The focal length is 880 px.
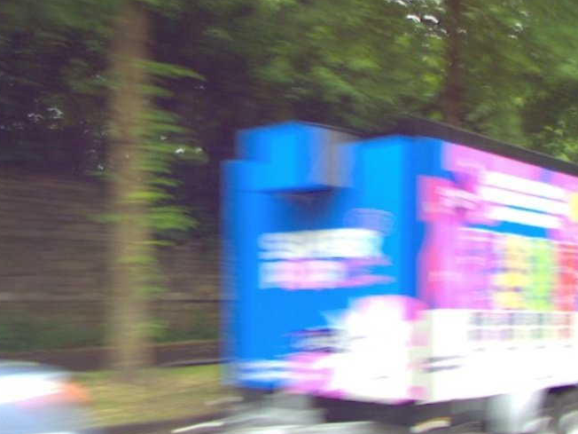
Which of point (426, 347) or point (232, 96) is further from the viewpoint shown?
point (232, 96)

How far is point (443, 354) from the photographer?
275 inches

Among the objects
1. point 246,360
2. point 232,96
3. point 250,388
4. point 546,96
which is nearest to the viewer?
point 250,388

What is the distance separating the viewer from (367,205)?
7.20m

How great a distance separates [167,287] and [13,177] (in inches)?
165

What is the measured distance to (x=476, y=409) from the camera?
7488 millimetres

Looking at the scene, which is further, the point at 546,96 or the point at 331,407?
the point at 546,96

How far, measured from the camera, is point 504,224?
7888 mm

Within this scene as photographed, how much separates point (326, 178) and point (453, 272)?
1.17 meters

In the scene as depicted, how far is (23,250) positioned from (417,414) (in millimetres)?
9804

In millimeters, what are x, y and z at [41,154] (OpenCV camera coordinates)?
(-4704, -1195, 16535)

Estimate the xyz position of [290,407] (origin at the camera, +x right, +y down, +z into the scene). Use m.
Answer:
(0.01, 1.37, 6.75)

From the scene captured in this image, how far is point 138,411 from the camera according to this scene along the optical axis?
28.1ft

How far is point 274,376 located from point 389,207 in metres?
1.67

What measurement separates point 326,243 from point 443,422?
1.57 meters

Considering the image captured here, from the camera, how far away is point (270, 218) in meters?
7.72

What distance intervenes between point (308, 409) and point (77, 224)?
1028 cm

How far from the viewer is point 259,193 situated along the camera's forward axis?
25.6 feet

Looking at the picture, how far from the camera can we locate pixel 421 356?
7006 mm

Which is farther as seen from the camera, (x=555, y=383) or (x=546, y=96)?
(x=546, y=96)

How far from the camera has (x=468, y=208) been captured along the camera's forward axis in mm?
7425

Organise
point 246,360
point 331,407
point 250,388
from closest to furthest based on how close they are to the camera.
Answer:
point 250,388
point 331,407
point 246,360

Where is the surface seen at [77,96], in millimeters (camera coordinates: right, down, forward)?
(-4056, -2293, 16910)
